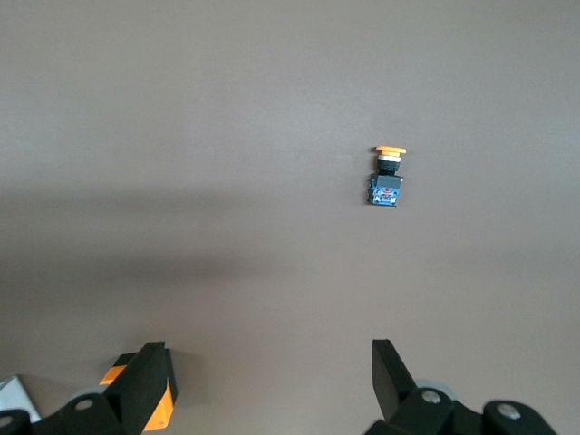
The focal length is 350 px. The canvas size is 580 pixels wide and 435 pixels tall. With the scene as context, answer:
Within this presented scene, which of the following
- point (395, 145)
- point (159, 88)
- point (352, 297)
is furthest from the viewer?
point (352, 297)

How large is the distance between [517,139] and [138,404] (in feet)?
1.781

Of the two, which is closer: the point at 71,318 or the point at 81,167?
the point at 81,167

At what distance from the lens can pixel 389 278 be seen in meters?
0.502

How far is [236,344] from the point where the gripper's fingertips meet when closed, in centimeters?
36.5

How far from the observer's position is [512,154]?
1.593ft

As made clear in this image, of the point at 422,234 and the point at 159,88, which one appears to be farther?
the point at 422,234

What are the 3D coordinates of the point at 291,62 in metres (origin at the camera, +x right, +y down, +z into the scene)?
(-0.001, -0.200, 0.445)

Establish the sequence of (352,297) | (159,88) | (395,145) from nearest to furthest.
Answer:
(159,88), (395,145), (352,297)

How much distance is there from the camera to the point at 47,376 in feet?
1.600

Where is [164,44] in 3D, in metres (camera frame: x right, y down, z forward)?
(-0.158, -0.216, 0.431)

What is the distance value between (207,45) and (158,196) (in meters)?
0.201

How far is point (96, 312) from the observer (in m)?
0.479

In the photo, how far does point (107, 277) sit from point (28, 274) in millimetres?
102

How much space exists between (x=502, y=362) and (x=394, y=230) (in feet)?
0.918

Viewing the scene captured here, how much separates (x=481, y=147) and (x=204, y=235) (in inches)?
15.70

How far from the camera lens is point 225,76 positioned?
442mm

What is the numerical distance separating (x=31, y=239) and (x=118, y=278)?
12.1cm

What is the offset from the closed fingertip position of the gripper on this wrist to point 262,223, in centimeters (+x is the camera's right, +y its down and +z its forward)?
(-3.0, -5.4, 31.2)

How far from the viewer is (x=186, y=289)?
1.585 ft

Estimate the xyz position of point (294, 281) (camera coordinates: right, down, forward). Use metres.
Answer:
(0.004, 0.088, 0.493)

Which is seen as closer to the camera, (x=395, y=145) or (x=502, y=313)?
(x=395, y=145)

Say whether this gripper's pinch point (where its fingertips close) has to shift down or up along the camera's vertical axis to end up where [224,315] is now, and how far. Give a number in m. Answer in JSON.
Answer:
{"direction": "down", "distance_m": 0.077}

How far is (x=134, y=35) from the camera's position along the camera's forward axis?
42.7cm

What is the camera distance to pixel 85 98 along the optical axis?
435mm

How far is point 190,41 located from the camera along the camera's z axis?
0.433 meters

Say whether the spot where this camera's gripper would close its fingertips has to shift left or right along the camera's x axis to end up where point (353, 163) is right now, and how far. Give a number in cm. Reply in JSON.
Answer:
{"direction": "right", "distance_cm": 9.4}
